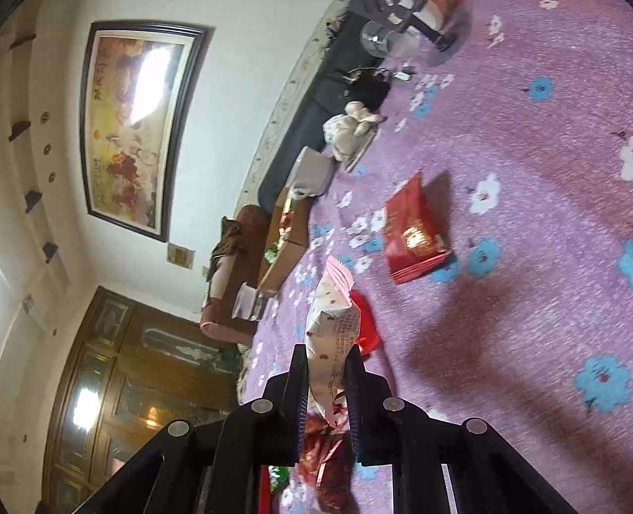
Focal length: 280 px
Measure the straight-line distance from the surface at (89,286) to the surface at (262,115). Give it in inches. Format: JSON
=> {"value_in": 118.6}
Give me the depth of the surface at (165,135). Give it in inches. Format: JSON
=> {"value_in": 60.3}
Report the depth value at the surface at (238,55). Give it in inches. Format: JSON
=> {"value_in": 45.4}
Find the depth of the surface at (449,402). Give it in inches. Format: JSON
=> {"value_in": 4.1}
